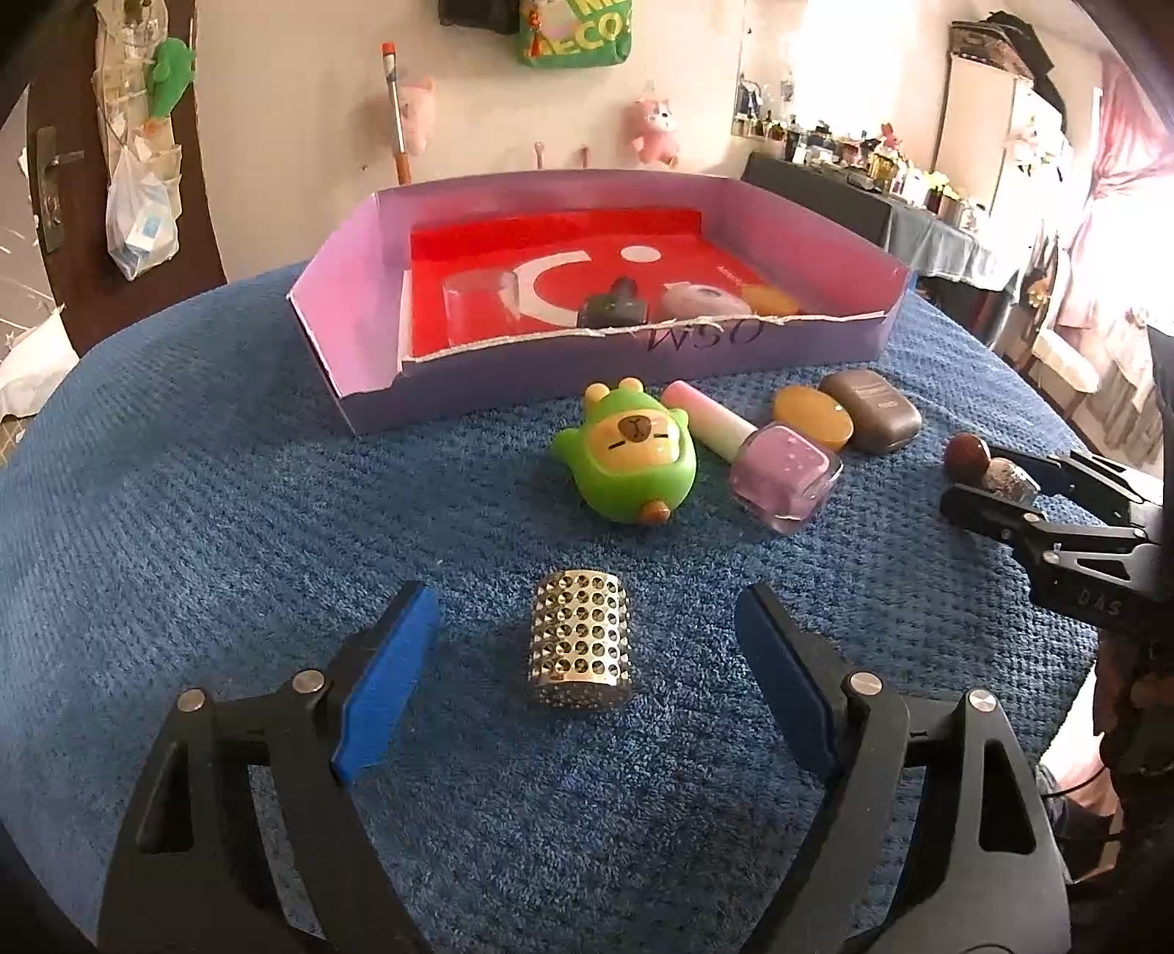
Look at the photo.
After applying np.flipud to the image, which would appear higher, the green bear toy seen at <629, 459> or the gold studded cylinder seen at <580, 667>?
the gold studded cylinder

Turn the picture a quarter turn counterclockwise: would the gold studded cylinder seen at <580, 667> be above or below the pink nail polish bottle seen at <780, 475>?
below

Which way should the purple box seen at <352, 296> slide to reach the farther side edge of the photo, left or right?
right

